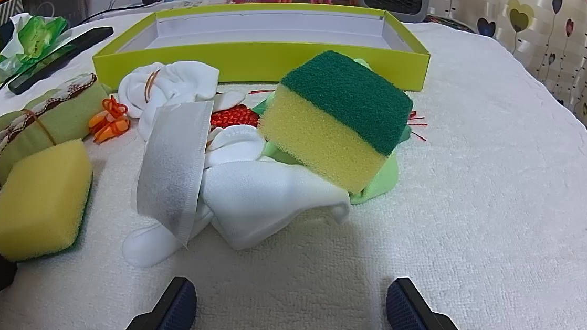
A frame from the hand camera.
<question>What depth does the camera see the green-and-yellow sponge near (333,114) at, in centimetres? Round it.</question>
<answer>Maybe 11 centimetres.</answer>
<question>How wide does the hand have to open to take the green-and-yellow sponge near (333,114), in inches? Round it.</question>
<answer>Around 2 inches across.</answer>
